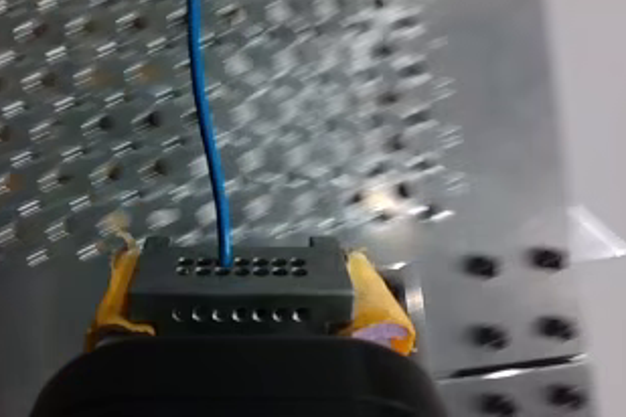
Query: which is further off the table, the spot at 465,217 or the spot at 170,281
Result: The spot at 170,281.
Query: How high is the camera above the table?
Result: Around 24.8 centimetres.
